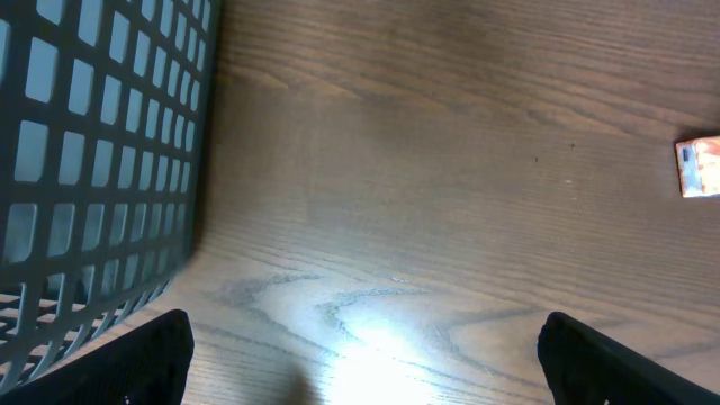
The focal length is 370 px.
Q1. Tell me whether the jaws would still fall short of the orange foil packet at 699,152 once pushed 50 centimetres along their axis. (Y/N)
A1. N

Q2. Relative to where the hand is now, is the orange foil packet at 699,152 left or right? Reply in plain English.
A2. Right.

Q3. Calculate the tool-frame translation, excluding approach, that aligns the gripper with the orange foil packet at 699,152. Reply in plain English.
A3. Move 31.0 centimetres right and 3.2 centimetres down.

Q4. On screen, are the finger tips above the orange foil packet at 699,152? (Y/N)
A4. N.

